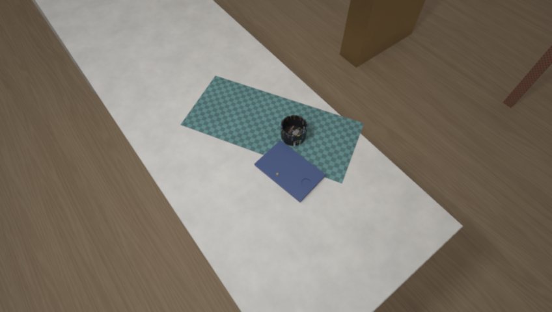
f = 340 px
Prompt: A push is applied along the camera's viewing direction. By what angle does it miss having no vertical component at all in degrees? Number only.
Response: 58

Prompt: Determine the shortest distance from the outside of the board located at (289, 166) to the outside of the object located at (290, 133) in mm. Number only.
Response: 5

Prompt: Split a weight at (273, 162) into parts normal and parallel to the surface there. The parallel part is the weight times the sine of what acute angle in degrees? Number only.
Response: 0

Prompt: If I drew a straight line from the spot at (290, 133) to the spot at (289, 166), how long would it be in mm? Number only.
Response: 109

